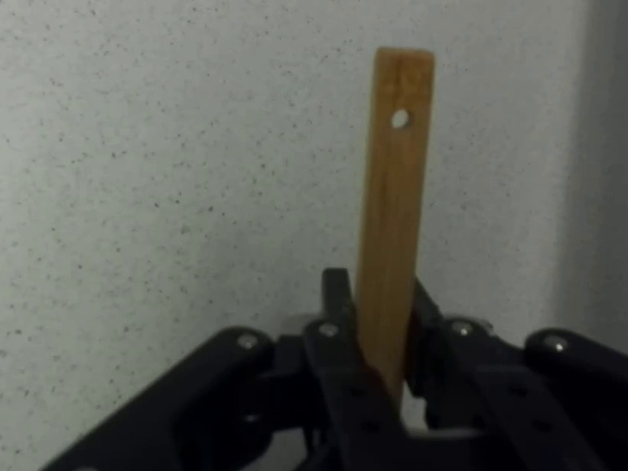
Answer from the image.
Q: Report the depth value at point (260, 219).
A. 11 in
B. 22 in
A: A. 11 in
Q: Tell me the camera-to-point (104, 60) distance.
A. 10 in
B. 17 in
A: A. 10 in
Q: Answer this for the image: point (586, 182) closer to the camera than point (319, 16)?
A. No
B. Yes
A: A. No
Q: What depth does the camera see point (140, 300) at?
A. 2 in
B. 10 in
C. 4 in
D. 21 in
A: B. 10 in
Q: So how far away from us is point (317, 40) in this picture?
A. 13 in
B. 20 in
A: A. 13 in
